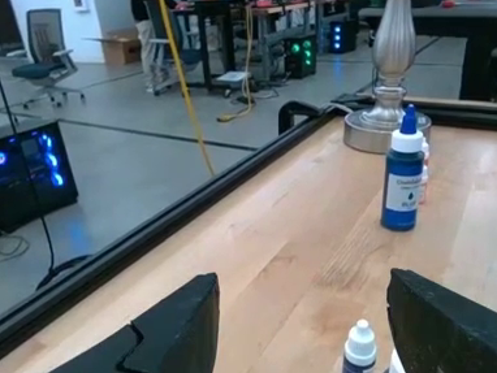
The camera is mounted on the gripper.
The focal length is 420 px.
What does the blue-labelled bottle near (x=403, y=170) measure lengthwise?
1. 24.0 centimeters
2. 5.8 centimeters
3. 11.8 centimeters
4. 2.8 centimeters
3. 11.8 centimeters
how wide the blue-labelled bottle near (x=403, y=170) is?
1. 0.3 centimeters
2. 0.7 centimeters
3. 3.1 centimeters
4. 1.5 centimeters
3. 3.1 centimeters
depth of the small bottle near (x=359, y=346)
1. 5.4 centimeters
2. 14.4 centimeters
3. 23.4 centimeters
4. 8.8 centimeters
3. 23.4 centimeters
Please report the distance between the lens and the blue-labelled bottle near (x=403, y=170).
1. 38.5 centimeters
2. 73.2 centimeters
1. 38.5 centimeters
